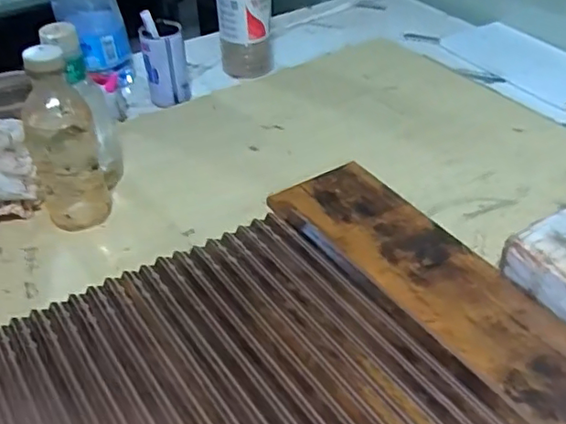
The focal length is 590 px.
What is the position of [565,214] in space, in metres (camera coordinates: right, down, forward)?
(0.290, 0.002, 0.605)

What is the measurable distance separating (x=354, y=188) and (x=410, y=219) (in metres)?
0.083

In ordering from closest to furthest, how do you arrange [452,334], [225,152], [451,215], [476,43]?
1. [452,334]
2. [451,215]
3. [225,152]
4. [476,43]

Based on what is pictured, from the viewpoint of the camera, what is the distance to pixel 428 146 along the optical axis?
0.821 m

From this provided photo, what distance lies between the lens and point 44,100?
0.638m

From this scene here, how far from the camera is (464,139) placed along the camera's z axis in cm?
83.9

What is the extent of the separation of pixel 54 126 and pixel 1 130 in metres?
0.140

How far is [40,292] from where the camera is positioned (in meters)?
0.639

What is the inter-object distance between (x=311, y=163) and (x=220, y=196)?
13.3cm

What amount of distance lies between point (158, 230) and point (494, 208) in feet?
1.349

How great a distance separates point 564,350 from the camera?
0.546m

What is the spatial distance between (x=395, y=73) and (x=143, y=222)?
0.465 m

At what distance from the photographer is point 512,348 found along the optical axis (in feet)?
1.803

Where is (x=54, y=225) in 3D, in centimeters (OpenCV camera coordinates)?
(-27.4, 1.6, 72.0)

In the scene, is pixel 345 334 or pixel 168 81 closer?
pixel 345 334

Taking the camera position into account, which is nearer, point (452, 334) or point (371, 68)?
point (452, 334)

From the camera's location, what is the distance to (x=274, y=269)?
606mm

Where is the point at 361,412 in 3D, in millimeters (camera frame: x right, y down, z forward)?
(62, 158, 470)

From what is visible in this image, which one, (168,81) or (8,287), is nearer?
(8,287)

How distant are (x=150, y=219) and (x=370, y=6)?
705 millimetres

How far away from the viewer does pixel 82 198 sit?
2.296 ft

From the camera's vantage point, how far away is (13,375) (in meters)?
0.512

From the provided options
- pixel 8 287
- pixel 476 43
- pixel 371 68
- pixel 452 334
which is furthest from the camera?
pixel 476 43
